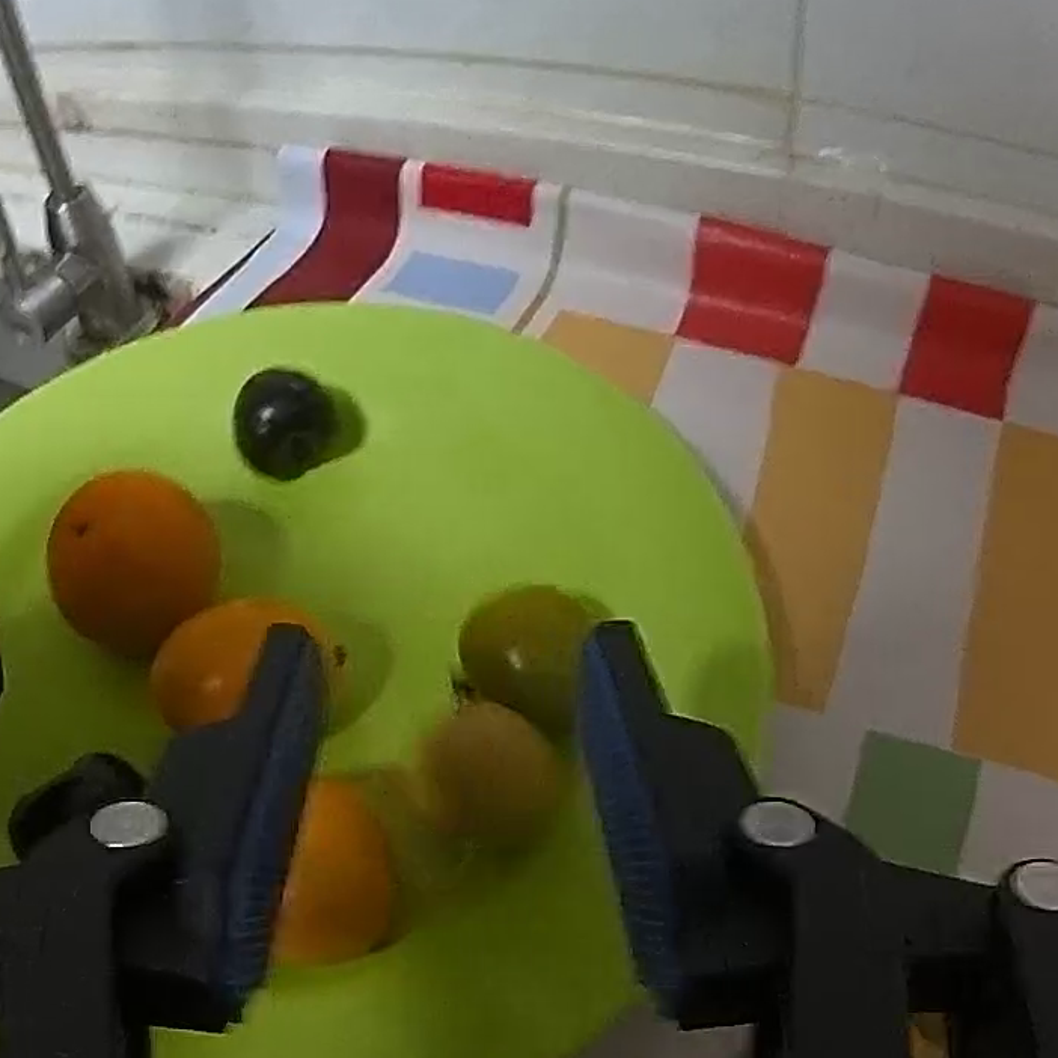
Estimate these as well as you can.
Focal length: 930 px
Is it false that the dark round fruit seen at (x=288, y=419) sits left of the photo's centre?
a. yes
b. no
b
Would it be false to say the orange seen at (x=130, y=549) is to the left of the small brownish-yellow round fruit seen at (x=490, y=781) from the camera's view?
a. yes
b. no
b
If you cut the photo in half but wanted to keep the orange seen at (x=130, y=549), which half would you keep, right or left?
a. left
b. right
a
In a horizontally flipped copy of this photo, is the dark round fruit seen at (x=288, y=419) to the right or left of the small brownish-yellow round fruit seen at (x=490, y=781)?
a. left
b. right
b
